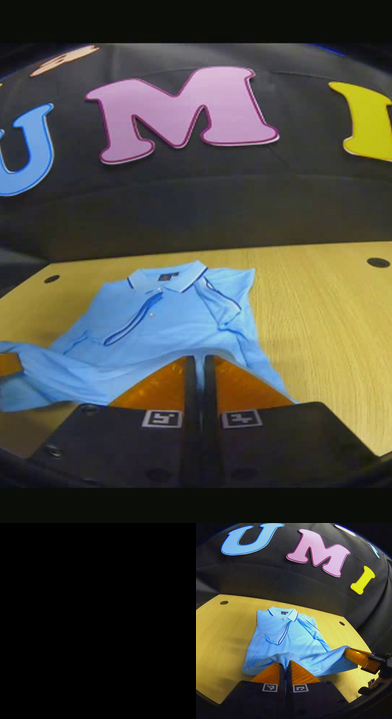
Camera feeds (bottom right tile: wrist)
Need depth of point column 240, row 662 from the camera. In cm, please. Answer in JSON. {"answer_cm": 18.1}
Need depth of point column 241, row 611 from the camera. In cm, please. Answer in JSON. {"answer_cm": 36.5}
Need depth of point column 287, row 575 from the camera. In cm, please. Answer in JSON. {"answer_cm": 41.0}
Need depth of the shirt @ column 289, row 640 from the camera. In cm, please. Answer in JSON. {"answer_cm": 30.7}
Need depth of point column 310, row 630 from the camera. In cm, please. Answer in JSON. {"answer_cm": 38.4}
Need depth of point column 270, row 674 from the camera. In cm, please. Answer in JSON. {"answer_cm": 8.9}
